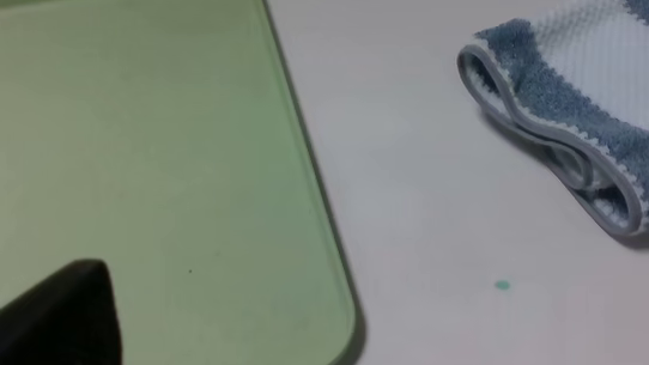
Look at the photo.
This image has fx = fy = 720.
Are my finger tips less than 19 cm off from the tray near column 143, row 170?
No
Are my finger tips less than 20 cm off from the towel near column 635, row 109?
No
